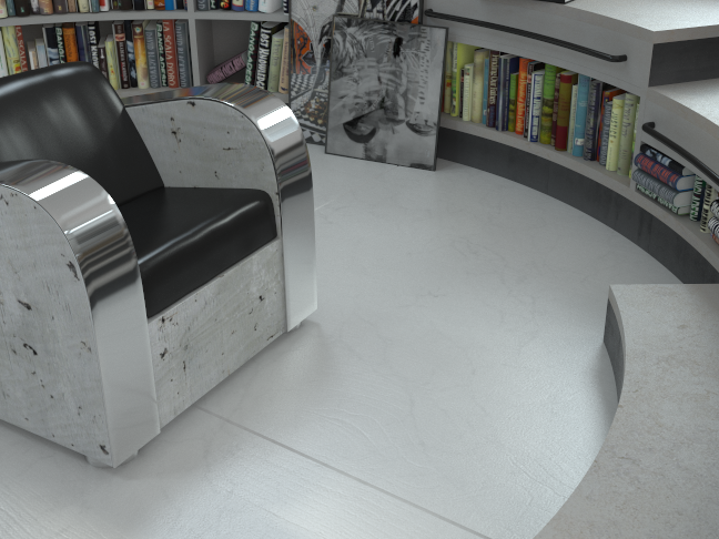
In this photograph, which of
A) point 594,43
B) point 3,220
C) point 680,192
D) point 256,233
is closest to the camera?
point 3,220

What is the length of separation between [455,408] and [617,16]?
58.4 inches

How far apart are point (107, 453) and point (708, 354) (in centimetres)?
138

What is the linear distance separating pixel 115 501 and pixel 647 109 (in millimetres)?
1956

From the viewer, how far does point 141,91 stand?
4.23 metres

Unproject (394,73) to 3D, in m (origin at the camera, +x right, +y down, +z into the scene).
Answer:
(0.14, -0.76, 3.79)

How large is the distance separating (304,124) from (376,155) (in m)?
0.38

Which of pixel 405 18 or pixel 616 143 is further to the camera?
pixel 405 18

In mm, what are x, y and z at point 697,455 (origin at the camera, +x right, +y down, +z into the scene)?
(669, 367, 1952)

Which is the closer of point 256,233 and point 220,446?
point 220,446

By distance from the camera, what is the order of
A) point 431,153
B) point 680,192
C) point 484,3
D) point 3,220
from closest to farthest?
point 3,220
point 680,192
point 484,3
point 431,153

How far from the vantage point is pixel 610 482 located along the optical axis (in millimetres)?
1879

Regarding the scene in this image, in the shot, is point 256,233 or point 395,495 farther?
point 256,233

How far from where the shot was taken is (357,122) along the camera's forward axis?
12.8 feet

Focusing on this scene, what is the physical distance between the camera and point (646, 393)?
215 cm

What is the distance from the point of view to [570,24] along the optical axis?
10.8 feet

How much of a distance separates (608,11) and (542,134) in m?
0.54

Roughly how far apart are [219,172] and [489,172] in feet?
4.99

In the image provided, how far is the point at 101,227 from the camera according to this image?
6.55 ft

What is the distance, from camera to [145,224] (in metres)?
2.38

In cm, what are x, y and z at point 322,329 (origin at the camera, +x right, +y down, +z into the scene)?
(-10, 17, 274)

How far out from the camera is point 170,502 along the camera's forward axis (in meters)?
2.10

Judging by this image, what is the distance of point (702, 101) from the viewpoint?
9.45ft
